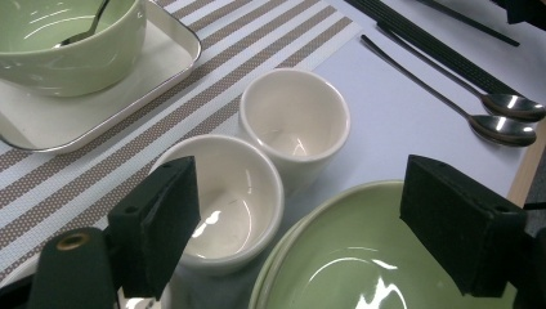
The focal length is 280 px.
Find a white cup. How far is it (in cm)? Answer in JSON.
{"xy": [294, 119], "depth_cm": 20.3}
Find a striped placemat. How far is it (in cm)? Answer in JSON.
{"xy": [260, 35], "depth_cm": 27.5}
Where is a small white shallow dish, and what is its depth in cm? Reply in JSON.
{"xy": [50, 125], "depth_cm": 19.4}
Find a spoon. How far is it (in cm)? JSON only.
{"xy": [501, 130], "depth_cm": 25.3}
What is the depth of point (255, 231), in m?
0.178
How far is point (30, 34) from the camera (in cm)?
20.9
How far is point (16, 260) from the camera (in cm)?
15.7
